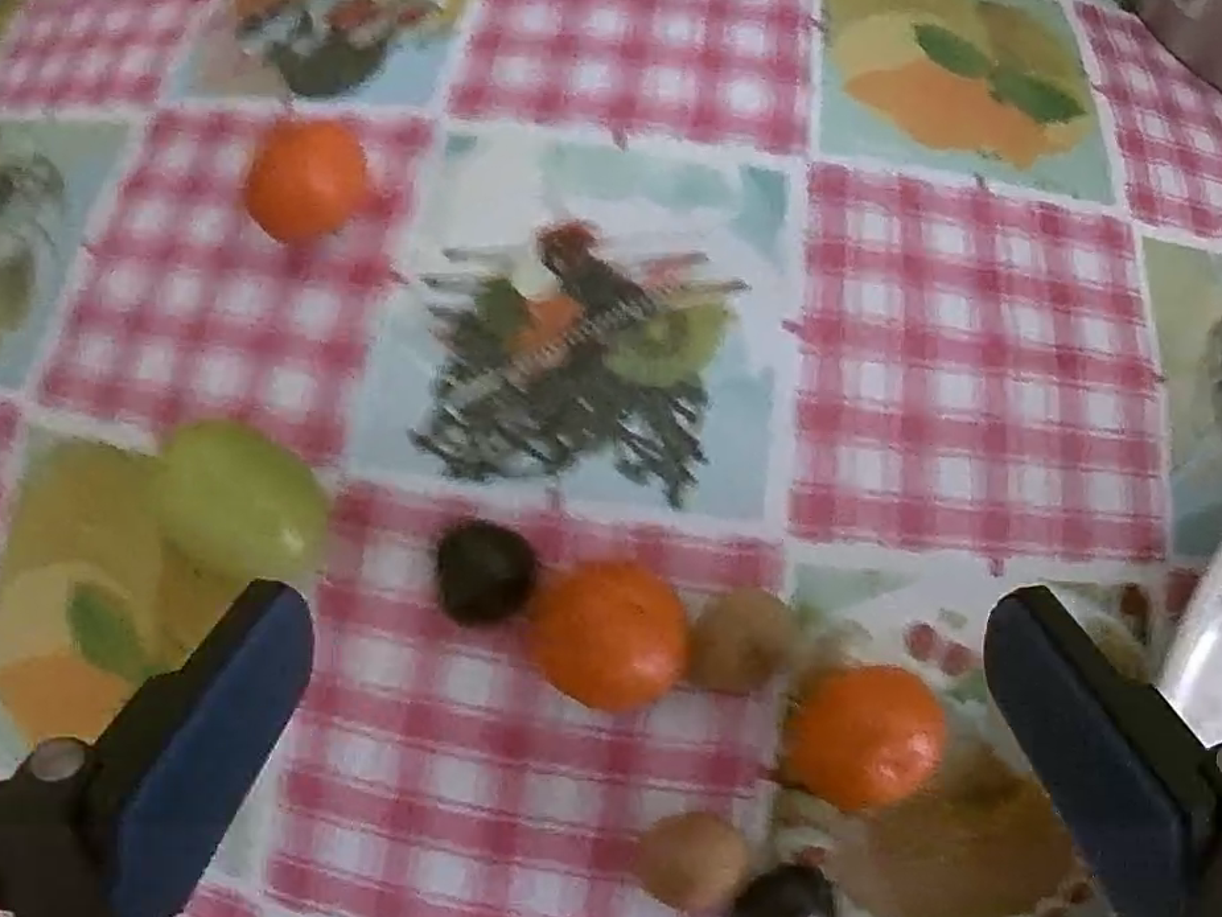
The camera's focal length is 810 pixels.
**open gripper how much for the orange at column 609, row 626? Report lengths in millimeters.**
35 millimeters

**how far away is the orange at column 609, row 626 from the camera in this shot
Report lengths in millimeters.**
167 millimeters

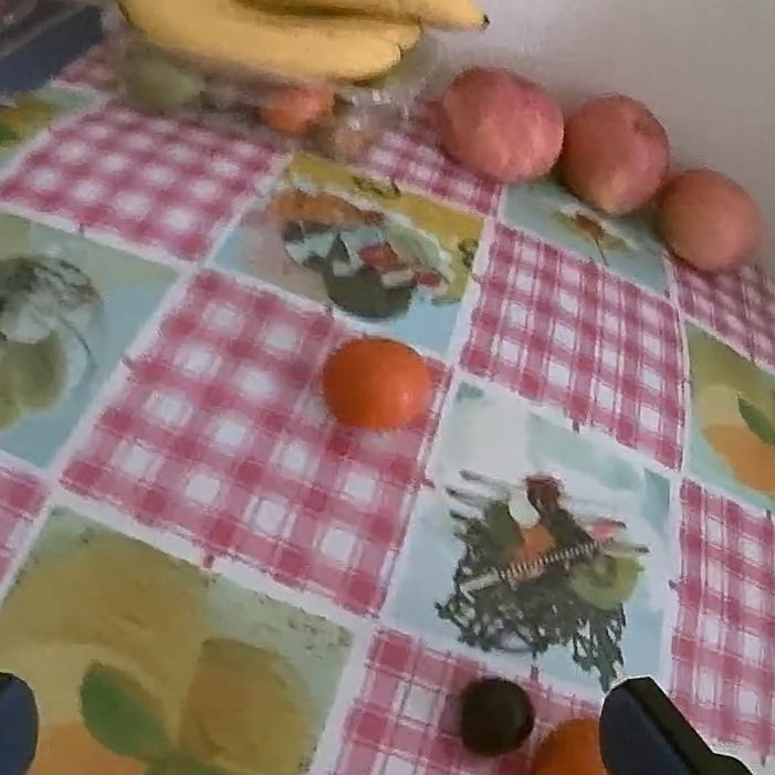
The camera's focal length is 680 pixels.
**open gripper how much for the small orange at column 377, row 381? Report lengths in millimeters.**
40 millimeters

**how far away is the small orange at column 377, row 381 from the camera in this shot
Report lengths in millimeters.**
238 millimeters

